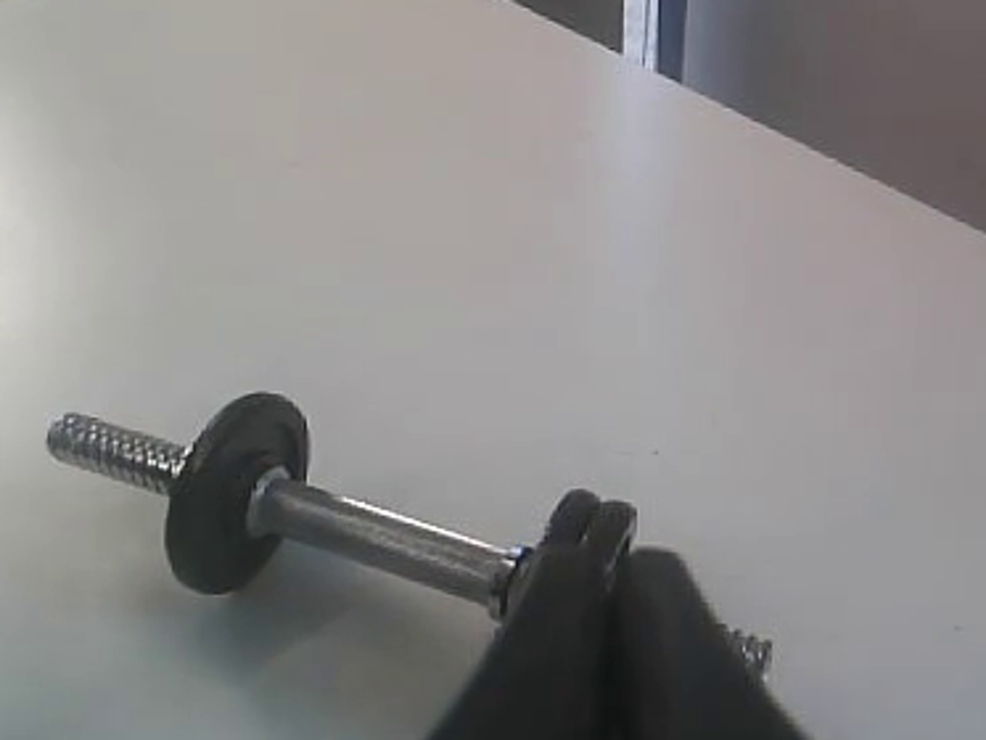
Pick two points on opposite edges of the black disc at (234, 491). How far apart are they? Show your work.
Actual size ≈ 9.0 cm
Opposite edges: (196, 587), (274, 393)
Apparent size = √((274 - 196)² + (587 - 393)²) = 209 px
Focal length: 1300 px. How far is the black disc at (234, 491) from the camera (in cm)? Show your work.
Depth = focal length · actual size / apparent size = 1300 · 9.0 / 209 = 56.0 cm
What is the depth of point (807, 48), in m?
1.620
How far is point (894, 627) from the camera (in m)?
0.577
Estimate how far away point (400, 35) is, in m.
1.033
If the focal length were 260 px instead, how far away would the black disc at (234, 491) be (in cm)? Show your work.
Depth = focal length · actual size / apparent size = 260 · 9.0 / 209 = 11.2 cm
